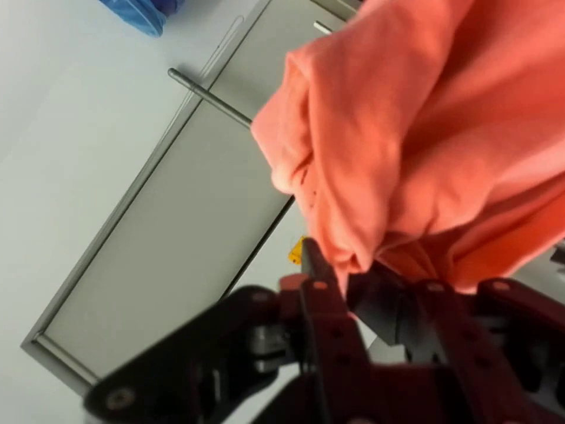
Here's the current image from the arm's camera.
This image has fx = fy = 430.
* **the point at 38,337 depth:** 235.2 cm
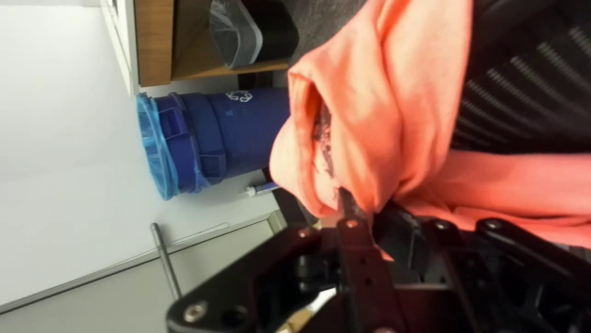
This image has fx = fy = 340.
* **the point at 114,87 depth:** 206.5 cm
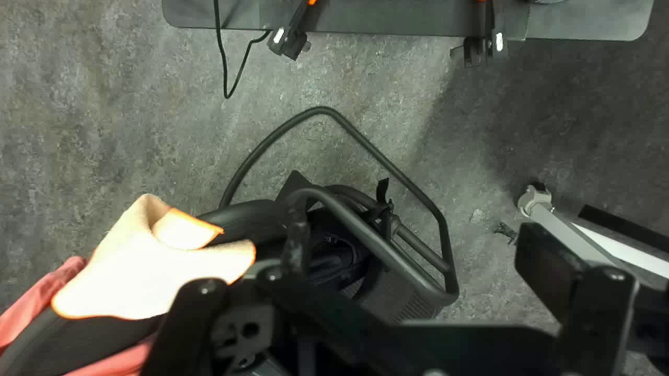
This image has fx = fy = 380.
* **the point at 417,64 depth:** 116.7 cm
